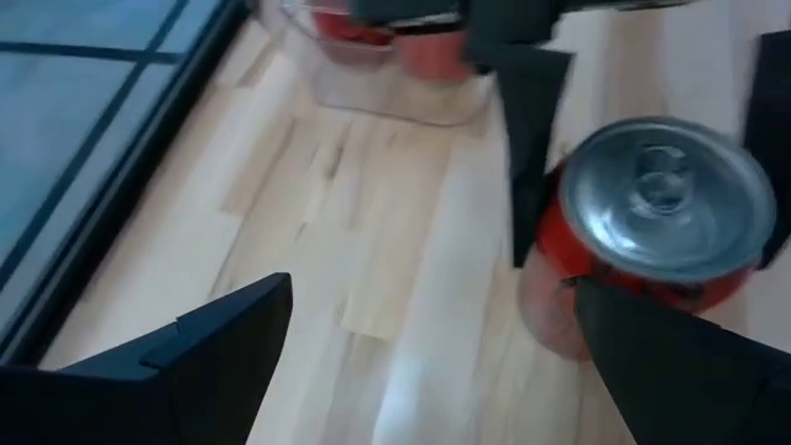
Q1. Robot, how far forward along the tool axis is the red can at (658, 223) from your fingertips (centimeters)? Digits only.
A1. 1

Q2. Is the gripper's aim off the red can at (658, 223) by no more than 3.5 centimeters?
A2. no

